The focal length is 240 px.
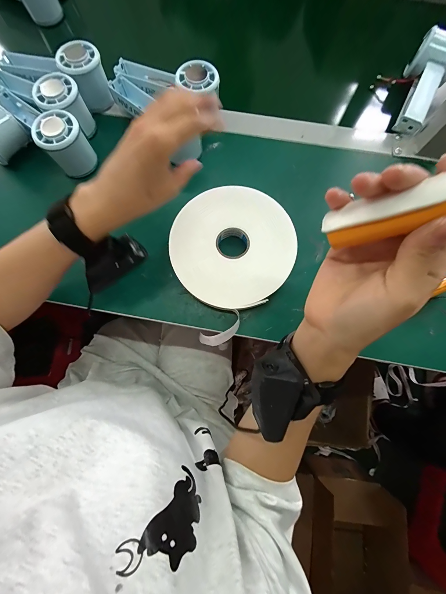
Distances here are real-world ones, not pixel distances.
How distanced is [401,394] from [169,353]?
3.183 feet

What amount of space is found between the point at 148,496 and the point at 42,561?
0.066 metres

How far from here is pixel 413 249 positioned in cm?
13.5

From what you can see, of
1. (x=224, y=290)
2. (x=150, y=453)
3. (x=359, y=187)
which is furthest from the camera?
(x=224, y=290)

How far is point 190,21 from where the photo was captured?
0.698m

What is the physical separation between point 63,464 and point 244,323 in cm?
21.7

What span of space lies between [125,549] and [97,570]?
1.7cm

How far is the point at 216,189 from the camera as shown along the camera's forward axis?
12.75 inches

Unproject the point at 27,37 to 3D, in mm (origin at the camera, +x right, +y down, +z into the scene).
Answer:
(-402, -533, 500)

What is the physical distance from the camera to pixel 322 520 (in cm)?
67.8

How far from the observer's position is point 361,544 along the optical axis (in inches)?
29.59

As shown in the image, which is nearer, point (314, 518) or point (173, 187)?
point (173, 187)

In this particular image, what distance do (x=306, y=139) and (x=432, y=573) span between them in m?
1.245

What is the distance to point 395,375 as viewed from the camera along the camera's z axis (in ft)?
3.240

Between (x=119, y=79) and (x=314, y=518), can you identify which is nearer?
(x=119, y=79)

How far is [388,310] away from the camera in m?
0.145

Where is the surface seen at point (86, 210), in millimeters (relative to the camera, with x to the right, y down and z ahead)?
(-125, -79, 223)

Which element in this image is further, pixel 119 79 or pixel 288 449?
pixel 119 79

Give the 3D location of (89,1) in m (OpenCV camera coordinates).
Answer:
(-0.298, -0.659, 0.543)

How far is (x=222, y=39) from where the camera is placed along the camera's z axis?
2.629ft

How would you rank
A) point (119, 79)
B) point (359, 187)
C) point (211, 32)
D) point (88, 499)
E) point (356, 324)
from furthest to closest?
point (211, 32)
point (119, 79)
point (88, 499)
point (356, 324)
point (359, 187)

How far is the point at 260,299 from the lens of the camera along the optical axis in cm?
29.9

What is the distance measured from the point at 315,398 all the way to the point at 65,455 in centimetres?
20.3
